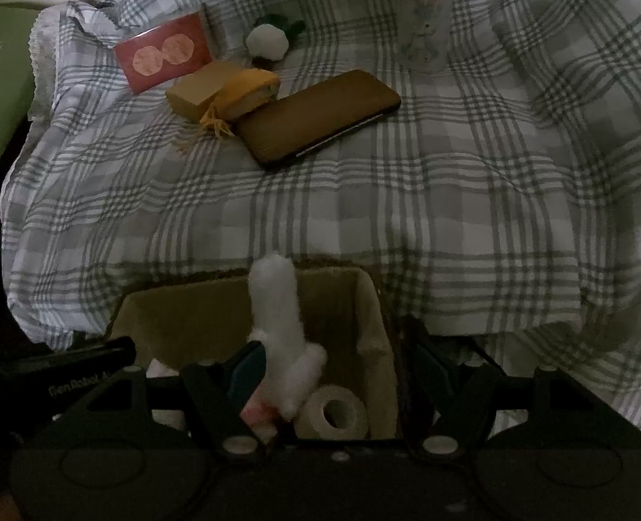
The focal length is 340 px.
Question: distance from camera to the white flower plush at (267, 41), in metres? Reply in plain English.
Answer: Looking through the camera, the white flower plush at (267, 41) is about 0.377m away.

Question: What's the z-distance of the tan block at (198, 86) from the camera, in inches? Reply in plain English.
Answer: The tan block at (198, 86) appears at a camera distance of 13.8in.

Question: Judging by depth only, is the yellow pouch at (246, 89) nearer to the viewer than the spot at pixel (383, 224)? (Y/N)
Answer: N

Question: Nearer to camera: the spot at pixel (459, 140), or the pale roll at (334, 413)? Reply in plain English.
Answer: For the spot at pixel (459, 140) versus the pale roll at (334, 413), closer to the camera is the pale roll at (334, 413).

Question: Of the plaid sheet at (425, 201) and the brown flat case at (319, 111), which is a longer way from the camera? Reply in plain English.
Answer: In terms of distance to the camera, between the plaid sheet at (425, 201) and the brown flat case at (319, 111) the larger belongs to the brown flat case.

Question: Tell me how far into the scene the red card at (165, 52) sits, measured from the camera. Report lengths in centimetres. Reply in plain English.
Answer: The red card at (165, 52) sits 39.6cm from the camera.

